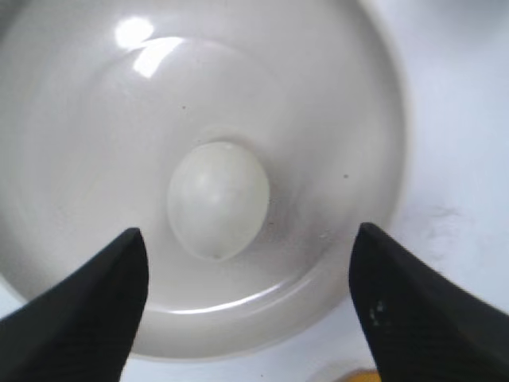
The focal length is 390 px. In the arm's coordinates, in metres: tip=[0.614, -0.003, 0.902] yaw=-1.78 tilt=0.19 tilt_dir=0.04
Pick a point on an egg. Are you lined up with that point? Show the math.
Egg: pixel (219, 200)
Where the gripper would land: (257, 179)
Gap right in the picture ≈ -0.022 m
Gap up in the picture ≈ -0.013 m
Picture right, in the arm's axes = (cos(yaw), sin(yaw)) = (cos(-1.78), sin(-1.78)) = (-0.208, -0.978)
Picture up, in the arm's axes = (-sin(yaw), cos(yaw)) = (0.978, -0.208)
Move = gap right × picture right + gap up × picture up = -0.022 × (-0.208, -0.978) + (-0.013) × (0.978, -0.208) = (-0.008, 0.024) m
New position = tip + move = (0.614, -0.003) + (-0.008, 0.024) = (0.606, 0.021) m
Distance to move = √((-0.008)² + 0.024²) = 0.025 m
Lined up (within 0.02 m)? 0.025 ≥ 0.02, so no
